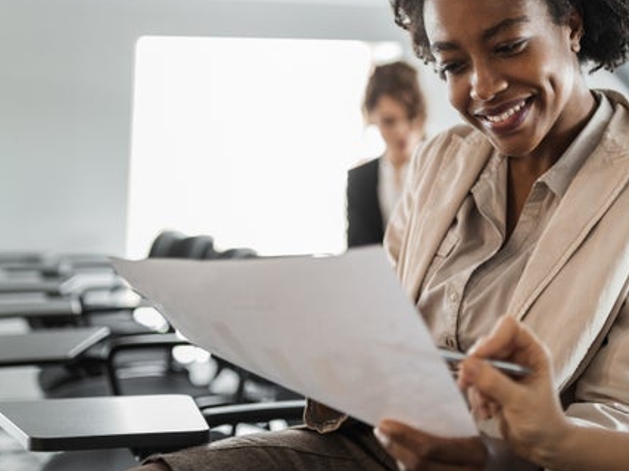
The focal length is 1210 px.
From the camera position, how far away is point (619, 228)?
1622mm

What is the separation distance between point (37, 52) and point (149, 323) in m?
3.11

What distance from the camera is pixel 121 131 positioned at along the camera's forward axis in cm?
790

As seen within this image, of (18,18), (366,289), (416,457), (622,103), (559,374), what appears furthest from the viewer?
(18,18)

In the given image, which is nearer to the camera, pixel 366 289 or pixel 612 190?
pixel 366 289

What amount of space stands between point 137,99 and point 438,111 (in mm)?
2064

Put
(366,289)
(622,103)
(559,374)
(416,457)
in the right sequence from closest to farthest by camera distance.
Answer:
1. (366,289)
2. (416,457)
3. (559,374)
4. (622,103)

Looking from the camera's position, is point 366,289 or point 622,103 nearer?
point 366,289

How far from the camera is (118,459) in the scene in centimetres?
263

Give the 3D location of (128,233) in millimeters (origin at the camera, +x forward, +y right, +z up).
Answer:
(8008, -1196, 12)

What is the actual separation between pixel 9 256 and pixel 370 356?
6.18 meters

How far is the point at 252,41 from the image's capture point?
27.0 feet

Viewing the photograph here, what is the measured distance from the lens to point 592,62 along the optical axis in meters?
2.10

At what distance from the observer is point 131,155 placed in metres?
8.02

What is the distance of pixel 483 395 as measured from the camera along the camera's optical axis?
124 cm

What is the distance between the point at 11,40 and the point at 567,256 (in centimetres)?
660

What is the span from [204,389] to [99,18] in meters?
4.44

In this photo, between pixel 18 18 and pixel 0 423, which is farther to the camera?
pixel 18 18

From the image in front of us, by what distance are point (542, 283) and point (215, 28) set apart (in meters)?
6.64

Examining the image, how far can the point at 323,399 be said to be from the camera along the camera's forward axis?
4.41ft

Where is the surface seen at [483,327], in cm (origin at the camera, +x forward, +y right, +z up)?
(171, 24, -13)

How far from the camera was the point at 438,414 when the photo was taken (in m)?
1.19

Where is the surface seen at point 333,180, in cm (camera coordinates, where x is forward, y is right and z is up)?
(855, 14, 39)
